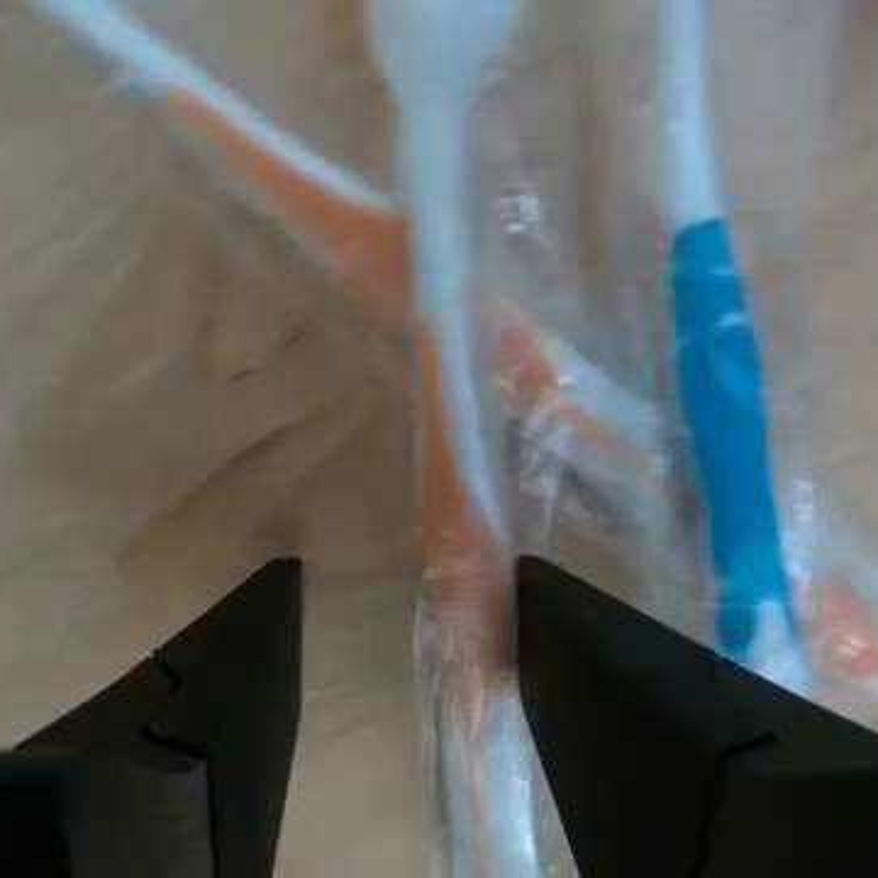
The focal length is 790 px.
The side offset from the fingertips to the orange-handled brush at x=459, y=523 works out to 0.3 inches to the right.
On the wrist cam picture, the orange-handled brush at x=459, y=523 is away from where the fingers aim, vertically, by 0.2 inches up.
